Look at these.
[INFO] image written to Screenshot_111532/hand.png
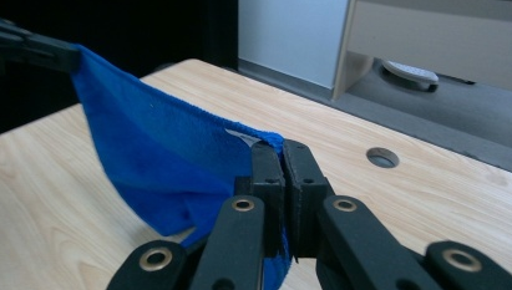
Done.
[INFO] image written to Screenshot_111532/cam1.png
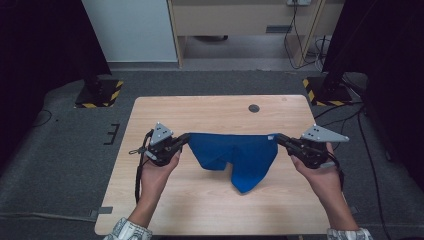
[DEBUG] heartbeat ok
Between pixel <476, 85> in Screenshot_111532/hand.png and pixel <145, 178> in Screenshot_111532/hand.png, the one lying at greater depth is pixel <476, 85> in Screenshot_111532/hand.png.
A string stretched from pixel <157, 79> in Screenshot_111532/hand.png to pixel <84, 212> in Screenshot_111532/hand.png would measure thirty-nine centimetres.
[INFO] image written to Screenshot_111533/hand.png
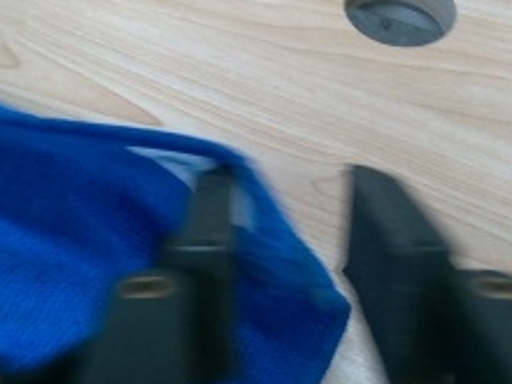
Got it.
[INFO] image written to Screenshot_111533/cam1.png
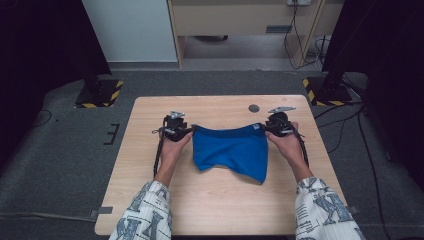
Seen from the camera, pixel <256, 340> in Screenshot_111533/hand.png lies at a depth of fourteen centimetres.
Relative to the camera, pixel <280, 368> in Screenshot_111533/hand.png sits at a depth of fourteen centimetres.
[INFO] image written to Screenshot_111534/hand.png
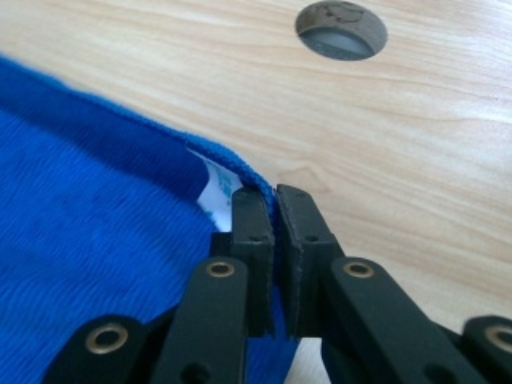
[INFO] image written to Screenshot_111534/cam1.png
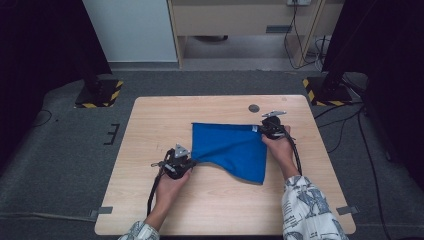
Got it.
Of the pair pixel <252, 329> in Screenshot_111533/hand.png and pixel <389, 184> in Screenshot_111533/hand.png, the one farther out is pixel <252, 329> in Screenshot_111533/hand.png.
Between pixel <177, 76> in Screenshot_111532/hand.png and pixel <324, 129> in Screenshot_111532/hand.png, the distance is thirty-eight centimetres.
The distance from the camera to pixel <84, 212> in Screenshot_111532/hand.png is thirty-five centimetres.
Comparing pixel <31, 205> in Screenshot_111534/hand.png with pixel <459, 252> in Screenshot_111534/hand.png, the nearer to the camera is pixel <31, 205> in Screenshot_111534/hand.png.
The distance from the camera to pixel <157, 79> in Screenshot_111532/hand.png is sixty-five centimetres.
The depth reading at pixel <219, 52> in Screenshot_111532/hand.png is one hundred sixty-four centimetres.
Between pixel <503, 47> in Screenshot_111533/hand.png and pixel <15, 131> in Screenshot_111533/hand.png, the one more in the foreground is pixel <15, 131> in Screenshot_111533/hand.png.
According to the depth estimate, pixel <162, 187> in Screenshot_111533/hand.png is seventeen centimetres from the camera.
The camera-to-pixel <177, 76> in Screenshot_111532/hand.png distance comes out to sixty-six centimetres.
